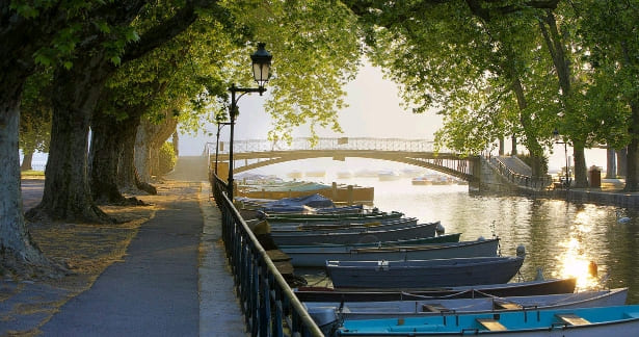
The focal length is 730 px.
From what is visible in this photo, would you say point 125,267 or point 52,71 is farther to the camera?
point 52,71

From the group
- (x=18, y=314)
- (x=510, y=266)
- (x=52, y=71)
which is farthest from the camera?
(x=52, y=71)

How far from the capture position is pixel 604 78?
3903cm

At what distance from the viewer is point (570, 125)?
4006 cm

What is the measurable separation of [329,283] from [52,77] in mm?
9864

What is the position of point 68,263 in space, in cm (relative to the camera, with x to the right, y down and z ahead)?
(-386, 146, 1122)

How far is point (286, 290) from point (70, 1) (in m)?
5.26

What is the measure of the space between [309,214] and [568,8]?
34.8 ft

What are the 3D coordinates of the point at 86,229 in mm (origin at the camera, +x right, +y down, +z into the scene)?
(-5187, 1355, 16281)

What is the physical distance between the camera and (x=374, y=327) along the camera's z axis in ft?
32.0

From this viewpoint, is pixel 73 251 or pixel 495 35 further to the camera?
pixel 495 35

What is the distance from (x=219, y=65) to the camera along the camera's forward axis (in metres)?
25.5

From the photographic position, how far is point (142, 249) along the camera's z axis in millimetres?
13672

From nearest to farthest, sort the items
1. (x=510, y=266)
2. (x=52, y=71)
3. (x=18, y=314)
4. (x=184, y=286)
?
(x=18, y=314) → (x=184, y=286) → (x=510, y=266) → (x=52, y=71)

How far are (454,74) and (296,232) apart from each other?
8.54 metres

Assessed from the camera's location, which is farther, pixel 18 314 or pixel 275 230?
pixel 275 230

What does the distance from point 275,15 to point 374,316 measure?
23.1 metres

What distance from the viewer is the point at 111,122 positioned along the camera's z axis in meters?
24.1

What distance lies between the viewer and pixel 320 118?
35.7 metres

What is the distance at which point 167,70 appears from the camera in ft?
72.5

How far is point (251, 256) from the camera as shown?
279 inches

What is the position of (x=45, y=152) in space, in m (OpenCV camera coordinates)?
(-24.50, -1.44, 65.25)

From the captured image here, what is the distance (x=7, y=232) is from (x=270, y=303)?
576 cm
